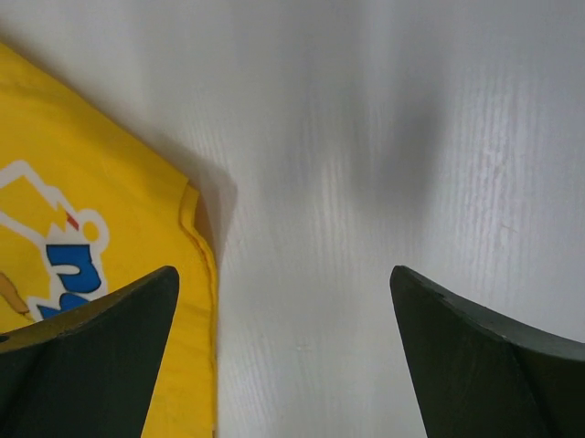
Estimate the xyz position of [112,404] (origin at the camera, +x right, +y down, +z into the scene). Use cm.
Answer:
(-4.8, 4.8, 9.4)

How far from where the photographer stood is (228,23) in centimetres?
17.8

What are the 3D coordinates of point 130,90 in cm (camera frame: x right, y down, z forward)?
(-9.4, -7.6, 20.6)

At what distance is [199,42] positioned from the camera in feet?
0.61

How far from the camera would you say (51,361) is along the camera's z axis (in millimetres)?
69

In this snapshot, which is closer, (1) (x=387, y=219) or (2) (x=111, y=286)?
(1) (x=387, y=219)

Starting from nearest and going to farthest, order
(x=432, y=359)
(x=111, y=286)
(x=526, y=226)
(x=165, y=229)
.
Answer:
(x=432, y=359) → (x=526, y=226) → (x=165, y=229) → (x=111, y=286)

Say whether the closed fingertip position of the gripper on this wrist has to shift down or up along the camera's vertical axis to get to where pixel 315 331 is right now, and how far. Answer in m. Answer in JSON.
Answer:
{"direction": "down", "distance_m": 0.052}

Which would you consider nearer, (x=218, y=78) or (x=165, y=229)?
(x=218, y=78)

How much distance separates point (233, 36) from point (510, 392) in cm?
18.4

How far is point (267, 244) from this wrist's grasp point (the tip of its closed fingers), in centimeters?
7.1

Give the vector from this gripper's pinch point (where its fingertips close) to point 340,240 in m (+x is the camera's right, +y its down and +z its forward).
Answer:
(0.031, -0.010, 0.057)

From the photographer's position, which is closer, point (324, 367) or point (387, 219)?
point (387, 219)

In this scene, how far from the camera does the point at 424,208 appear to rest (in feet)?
0.61

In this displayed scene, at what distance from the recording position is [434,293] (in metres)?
0.11

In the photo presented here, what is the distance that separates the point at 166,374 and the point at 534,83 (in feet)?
1.01

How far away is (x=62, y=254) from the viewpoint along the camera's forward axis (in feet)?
0.88

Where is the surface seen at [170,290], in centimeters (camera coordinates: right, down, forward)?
(-4.7, 2.7, 13.8)

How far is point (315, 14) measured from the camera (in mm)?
167

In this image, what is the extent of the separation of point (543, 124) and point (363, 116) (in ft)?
0.26

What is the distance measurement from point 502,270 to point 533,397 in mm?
142

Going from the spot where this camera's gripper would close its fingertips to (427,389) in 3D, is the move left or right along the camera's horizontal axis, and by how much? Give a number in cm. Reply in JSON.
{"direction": "right", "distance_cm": 4.6}

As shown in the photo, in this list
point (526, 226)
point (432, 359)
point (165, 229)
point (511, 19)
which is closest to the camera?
point (432, 359)

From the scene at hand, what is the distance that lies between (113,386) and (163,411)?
0.26 m

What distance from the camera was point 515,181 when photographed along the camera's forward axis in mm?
171

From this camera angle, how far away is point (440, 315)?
0.10m

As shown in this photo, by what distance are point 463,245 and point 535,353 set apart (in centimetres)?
13.5
